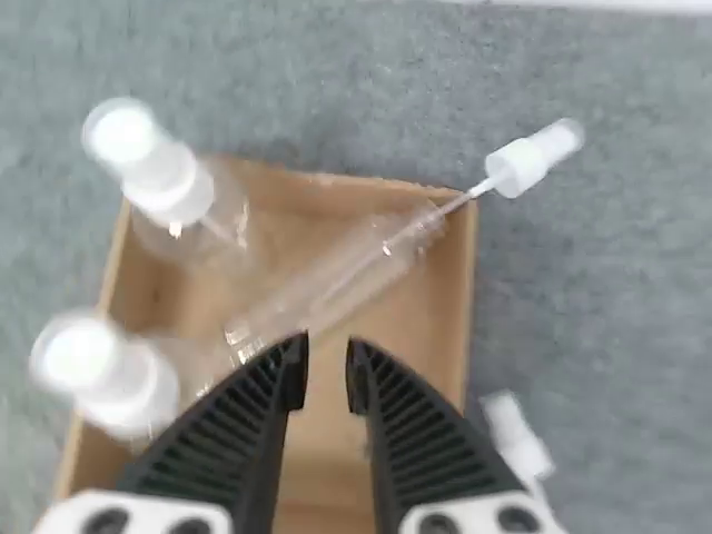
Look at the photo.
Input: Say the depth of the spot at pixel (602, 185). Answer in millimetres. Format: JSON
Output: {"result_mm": 301}
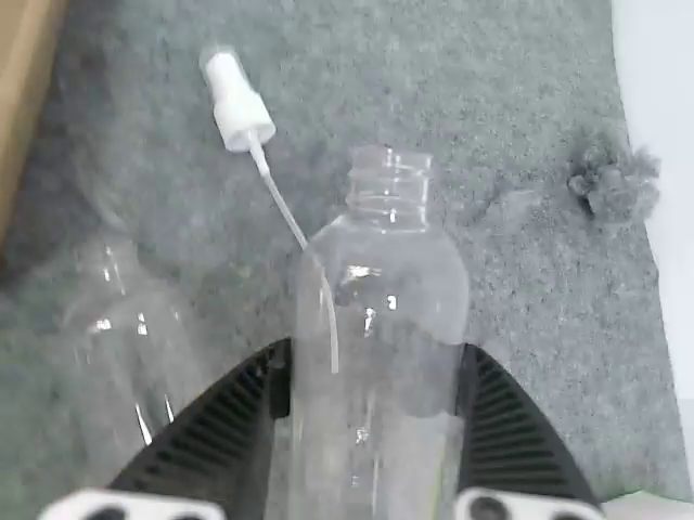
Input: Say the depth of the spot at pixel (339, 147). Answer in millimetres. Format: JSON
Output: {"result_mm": 242}
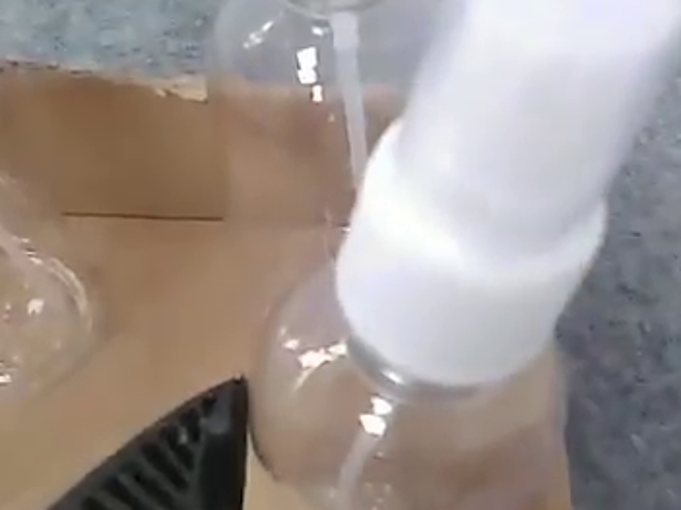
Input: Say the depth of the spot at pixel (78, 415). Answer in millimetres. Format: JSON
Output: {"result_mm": 224}
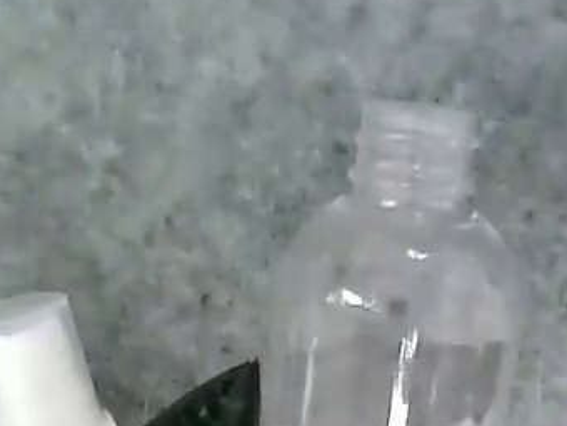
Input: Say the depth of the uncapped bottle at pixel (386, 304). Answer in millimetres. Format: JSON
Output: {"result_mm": 135}
